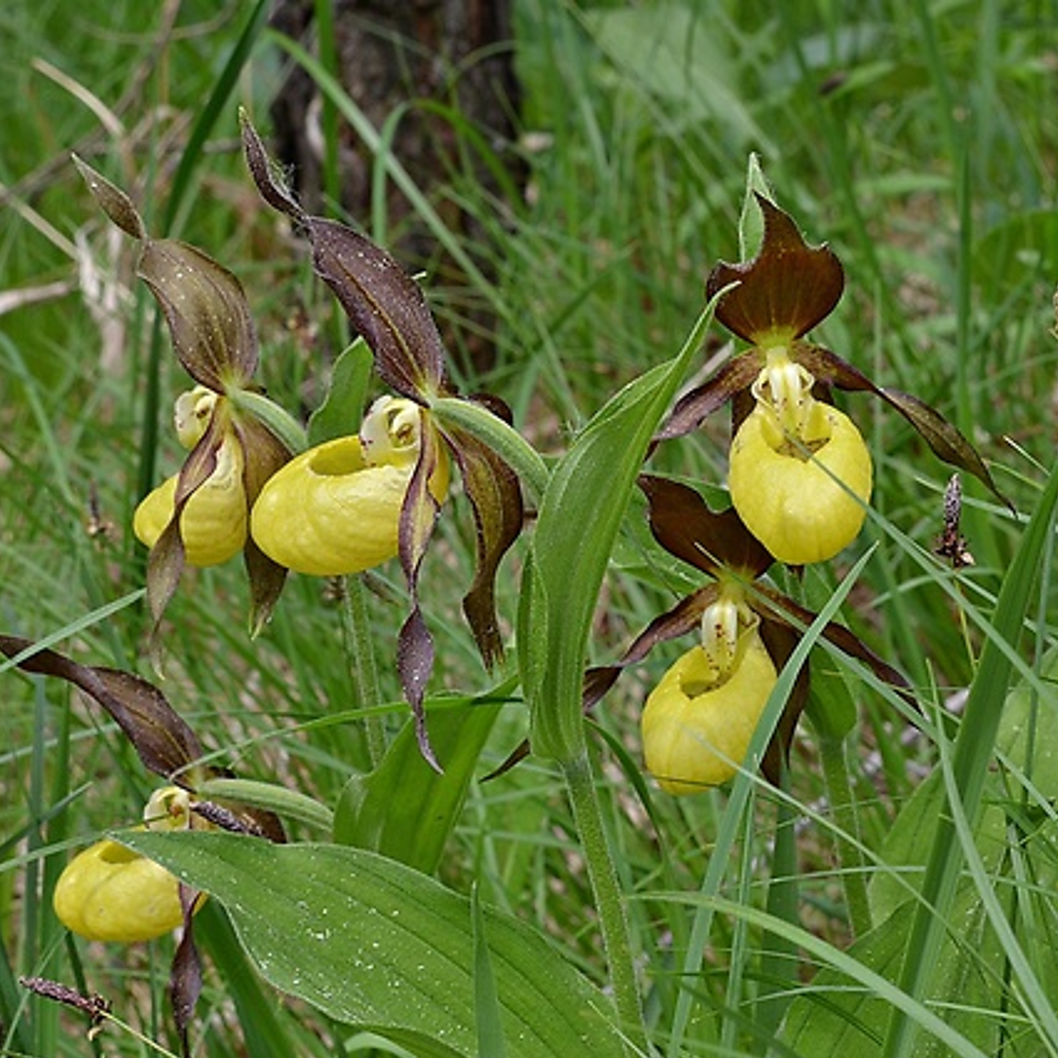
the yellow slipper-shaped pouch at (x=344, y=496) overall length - 3 cm
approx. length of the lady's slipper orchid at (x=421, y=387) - 11 cm
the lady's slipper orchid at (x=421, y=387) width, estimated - 5 cm
